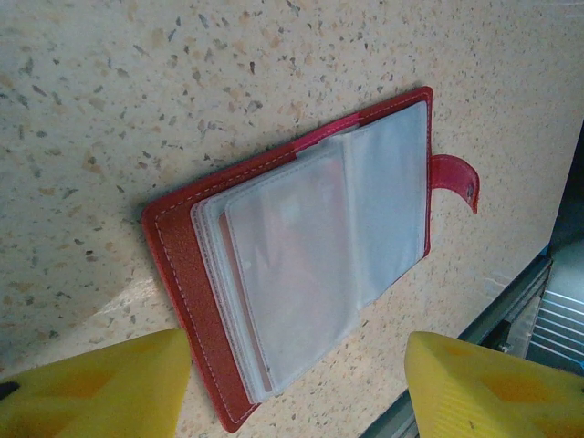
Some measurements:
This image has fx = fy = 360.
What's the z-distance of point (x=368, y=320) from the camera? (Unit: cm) 21.1 cm, roughly.
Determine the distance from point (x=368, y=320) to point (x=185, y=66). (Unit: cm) Roughly 17.0 cm in a straight line.
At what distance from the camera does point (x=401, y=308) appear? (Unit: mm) Roughly 239 mm from the viewpoint.
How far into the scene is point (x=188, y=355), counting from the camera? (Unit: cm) That's 9.3 cm.
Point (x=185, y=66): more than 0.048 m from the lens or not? yes
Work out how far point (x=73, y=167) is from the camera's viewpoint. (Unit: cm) That's 8.7 cm.
